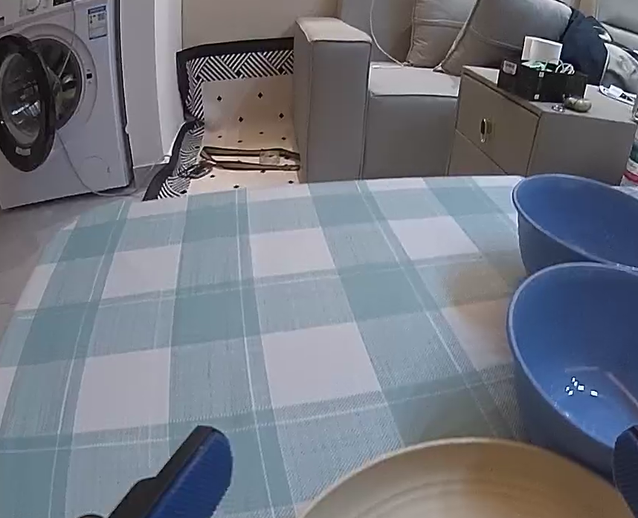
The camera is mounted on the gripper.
* **the checked worktop at (218, 323) distance to camera:** 36.6cm.
* **camera-to-point (340, 420) distance:** 28.5cm.
* **point (378, 334) vs point (117, 85) closest:** Point (378, 334).
